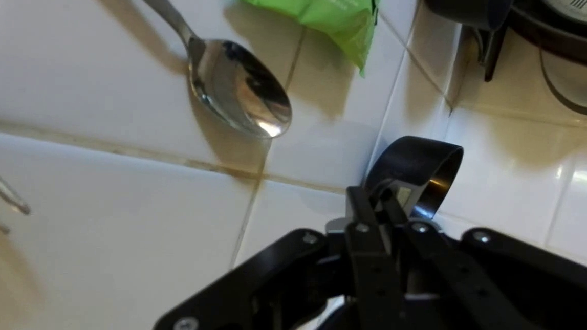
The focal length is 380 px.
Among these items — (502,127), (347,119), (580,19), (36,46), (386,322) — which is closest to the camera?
(386,322)

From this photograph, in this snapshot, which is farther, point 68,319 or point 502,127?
point 502,127

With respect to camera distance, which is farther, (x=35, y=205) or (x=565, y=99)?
(x=565, y=99)

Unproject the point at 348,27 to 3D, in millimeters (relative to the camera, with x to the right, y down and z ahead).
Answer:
(24, -60, 165)

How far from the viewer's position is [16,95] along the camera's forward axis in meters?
0.099

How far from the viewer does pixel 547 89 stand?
1.107 ft

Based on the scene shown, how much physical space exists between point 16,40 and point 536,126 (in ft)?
1.262

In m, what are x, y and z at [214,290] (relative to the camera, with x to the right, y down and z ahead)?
(-0.020, 0.032, 0.097)

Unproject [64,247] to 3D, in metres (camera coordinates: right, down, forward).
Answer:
(-0.071, 0.026, 0.119)

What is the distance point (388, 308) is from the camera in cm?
8.2

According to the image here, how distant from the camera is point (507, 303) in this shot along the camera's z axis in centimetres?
8.2

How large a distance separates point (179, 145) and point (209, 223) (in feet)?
0.132

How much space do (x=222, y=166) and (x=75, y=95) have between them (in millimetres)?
63

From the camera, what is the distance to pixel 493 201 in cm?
35.7

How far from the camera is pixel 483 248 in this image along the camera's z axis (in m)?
0.113

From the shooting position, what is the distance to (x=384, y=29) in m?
0.235

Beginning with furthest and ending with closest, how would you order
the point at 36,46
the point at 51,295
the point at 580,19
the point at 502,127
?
the point at 502,127, the point at 580,19, the point at 51,295, the point at 36,46

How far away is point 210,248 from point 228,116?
0.064 meters

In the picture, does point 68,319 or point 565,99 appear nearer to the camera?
point 68,319

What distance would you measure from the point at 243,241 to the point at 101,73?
10.1cm

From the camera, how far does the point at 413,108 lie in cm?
30.5

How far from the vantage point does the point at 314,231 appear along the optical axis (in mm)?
123

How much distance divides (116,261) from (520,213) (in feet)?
1.131
